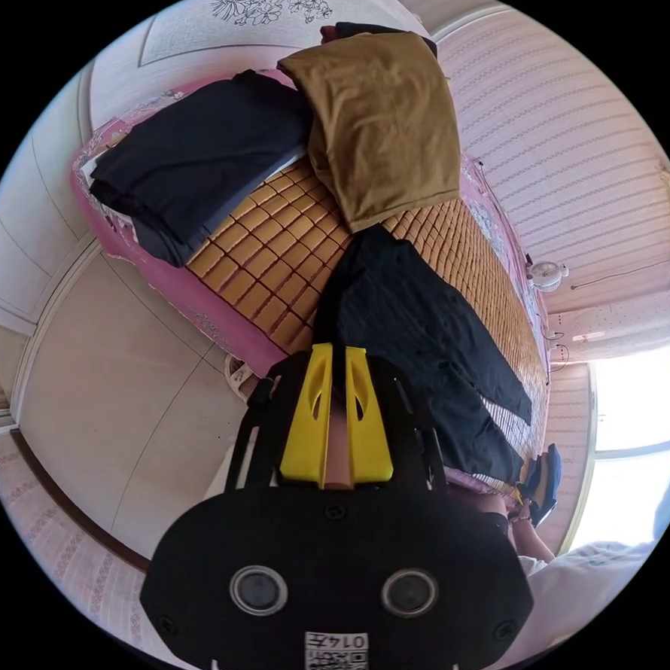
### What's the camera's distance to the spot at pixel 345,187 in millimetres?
277

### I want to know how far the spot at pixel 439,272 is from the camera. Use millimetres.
427

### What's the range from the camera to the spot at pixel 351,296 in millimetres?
289

